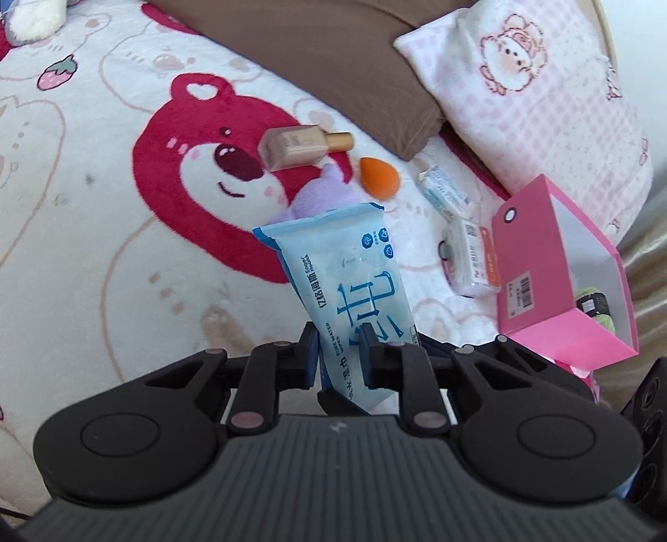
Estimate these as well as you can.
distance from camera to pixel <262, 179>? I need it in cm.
29 cm from the camera.
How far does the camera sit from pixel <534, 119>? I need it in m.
0.37 m or so.
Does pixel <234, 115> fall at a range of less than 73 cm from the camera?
Yes
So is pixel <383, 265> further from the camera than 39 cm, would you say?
No
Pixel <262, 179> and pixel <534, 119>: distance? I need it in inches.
About 16 in, straight-line.
